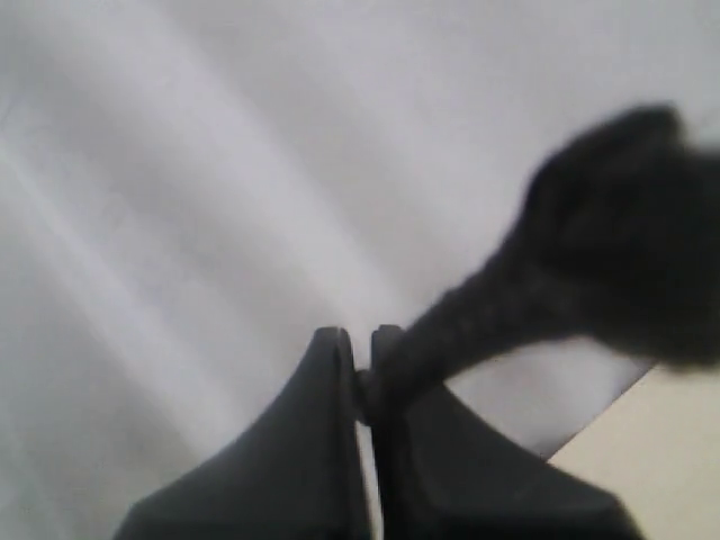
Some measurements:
> If I'm looking through this camera, how far away is pixel <194, 92>? Tell me briefly.
I'd say 50.9 centimetres.
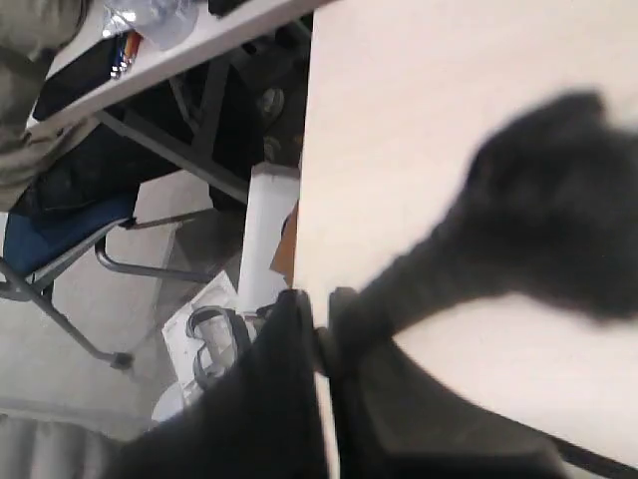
> If I'm looking through this camera, how far away is pixel <119, 159>? Tell me briefly.
I'd say 135.3 centimetres.
